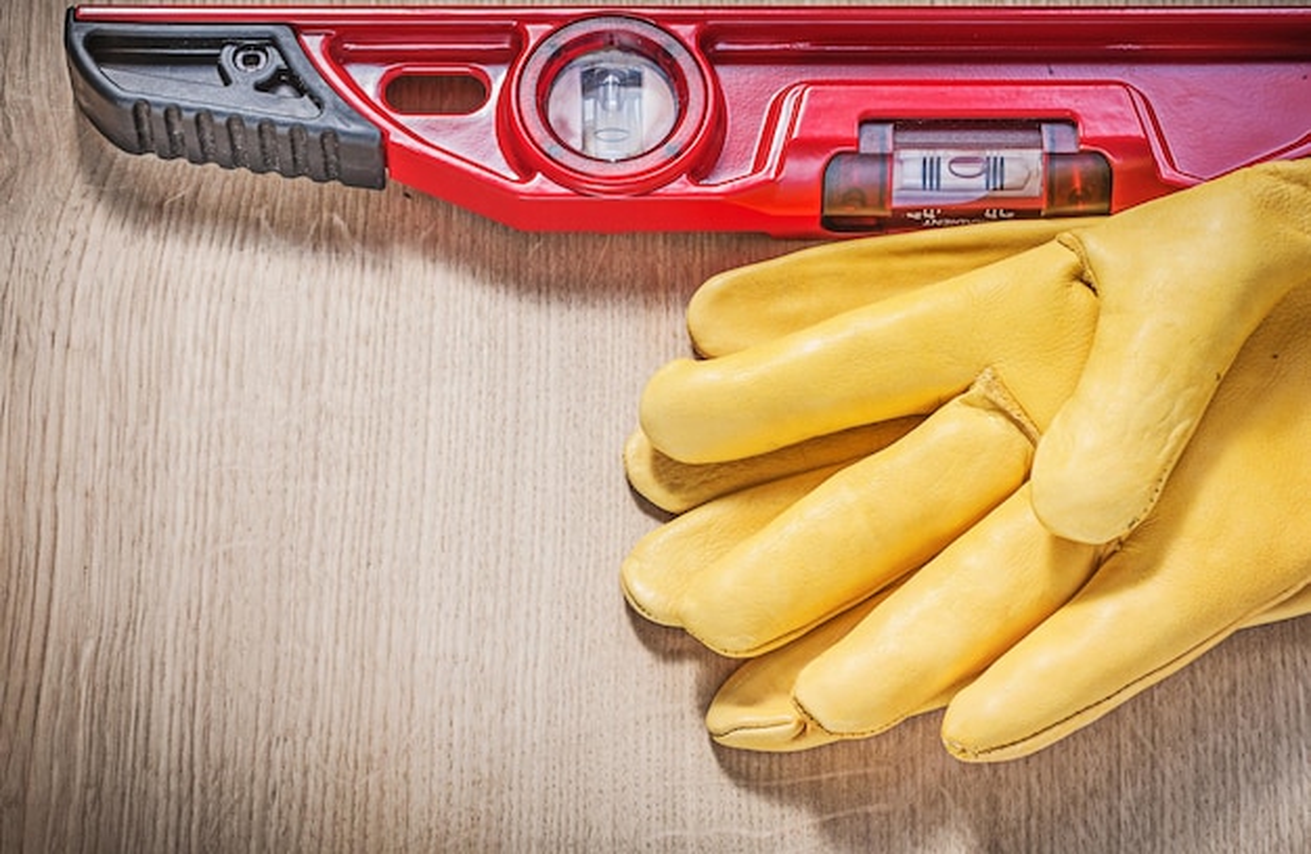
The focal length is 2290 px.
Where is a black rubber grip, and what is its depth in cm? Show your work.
Pixel: (220, 101)
Opposite edges: (70, 55), (380, 147)
Apparent span = √((380 − 70)² + (147 − 55)²) = 323 px
Actual span ≈ 8.6 cm
Distance from the camera = focal length × actual span / apparent span = 2290 × 8.6 / 323 = 61.0 cm
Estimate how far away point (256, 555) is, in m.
0.610
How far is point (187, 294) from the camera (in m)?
0.624
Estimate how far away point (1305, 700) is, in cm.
60.6
